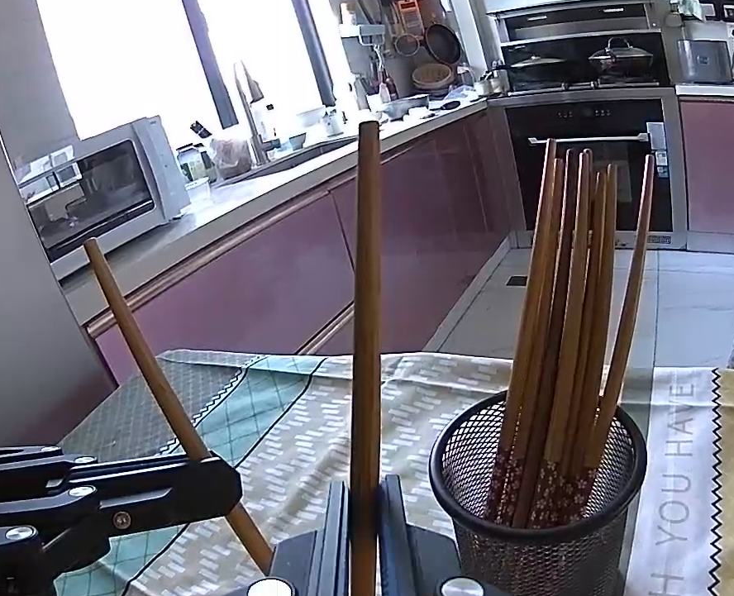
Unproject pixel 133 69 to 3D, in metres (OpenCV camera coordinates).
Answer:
(-0.788, -0.819, 1.497)

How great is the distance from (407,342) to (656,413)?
1.34 meters

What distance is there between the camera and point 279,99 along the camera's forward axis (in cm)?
219.0

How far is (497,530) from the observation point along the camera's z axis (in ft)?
0.52

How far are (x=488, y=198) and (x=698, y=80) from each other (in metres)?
1.22

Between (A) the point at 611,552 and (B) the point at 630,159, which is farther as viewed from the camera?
(B) the point at 630,159

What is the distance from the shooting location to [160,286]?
849 millimetres

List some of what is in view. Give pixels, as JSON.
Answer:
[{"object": "black mesh cup", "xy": [546, 527]}]

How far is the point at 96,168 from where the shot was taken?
36.34 inches

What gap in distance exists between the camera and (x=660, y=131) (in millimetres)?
1923

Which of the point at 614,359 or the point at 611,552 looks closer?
the point at 611,552

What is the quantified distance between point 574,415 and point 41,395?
65.2 centimetres

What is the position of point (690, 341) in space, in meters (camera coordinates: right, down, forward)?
(1.131, 0.114, 1.512)

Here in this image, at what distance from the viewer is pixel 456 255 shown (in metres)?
2.01

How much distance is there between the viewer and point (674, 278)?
1.92 metres

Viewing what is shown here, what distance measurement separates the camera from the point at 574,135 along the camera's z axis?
2158 mm

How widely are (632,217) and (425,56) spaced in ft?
4.75
